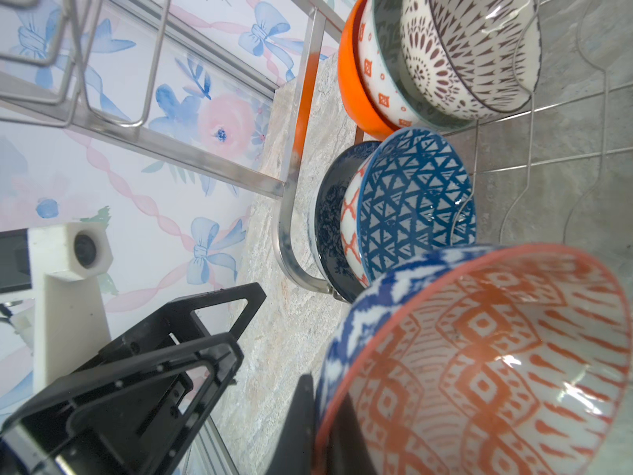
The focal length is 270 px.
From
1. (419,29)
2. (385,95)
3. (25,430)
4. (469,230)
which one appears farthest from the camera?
(469,230)

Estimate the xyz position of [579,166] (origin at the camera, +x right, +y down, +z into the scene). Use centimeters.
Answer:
(19.4, -4.9, 19.3)

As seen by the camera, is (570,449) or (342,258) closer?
(570,449)

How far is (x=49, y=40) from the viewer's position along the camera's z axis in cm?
43.3

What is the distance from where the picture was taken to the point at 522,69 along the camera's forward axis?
7.46 inches

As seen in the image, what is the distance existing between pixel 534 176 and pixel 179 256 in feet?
1.992

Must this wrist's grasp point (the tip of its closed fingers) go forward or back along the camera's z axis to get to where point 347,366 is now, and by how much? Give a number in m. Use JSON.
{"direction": "back", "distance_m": 0.030}

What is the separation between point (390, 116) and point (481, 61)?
8.8 centimetres

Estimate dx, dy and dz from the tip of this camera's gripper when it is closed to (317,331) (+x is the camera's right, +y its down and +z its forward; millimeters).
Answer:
(1, 73, 280)

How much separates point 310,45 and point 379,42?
0.290 feet

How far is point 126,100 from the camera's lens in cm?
50.2

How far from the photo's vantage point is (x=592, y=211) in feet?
0.601

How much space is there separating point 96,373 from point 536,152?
31.4 cm

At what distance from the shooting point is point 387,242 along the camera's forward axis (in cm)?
19.3

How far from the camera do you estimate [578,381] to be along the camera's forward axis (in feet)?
0.360

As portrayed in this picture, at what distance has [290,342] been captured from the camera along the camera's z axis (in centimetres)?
41.7

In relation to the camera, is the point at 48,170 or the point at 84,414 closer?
the point at 84,414

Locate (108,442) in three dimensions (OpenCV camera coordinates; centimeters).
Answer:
(-8.7, 8.1, 11.3)

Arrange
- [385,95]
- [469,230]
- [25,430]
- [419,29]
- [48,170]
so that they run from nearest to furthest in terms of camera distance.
[25,430]
[419,29]
[385,95]
[469,230]
[48,170]

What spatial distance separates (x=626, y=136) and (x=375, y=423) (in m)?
0.240

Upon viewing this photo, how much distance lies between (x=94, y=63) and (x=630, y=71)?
0.691m

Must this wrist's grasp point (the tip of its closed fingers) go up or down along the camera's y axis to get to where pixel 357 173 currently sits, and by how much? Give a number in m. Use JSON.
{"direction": "up", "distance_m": 0.090}

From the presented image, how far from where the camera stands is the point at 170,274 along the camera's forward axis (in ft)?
1.883

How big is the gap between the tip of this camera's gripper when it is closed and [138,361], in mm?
79

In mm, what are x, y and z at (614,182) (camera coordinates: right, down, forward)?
(203, -35, 178)

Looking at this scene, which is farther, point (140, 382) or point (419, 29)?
point (419, 29)

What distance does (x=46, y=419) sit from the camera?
0.103 m
